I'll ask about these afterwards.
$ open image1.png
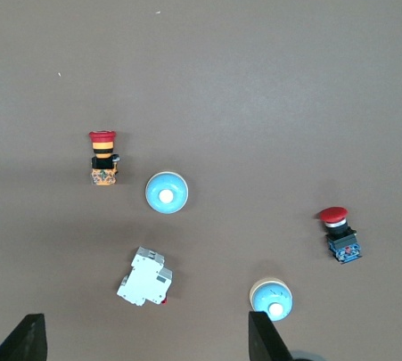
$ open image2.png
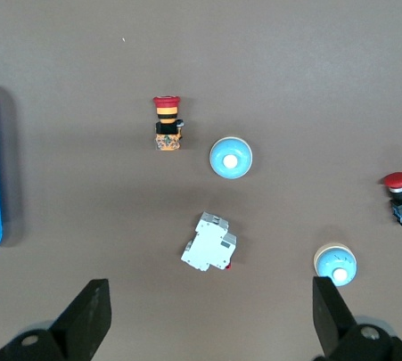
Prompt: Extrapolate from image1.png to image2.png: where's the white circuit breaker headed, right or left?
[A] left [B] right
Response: [B] right

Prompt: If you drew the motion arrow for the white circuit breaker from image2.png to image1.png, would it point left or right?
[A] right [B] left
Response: [B] left

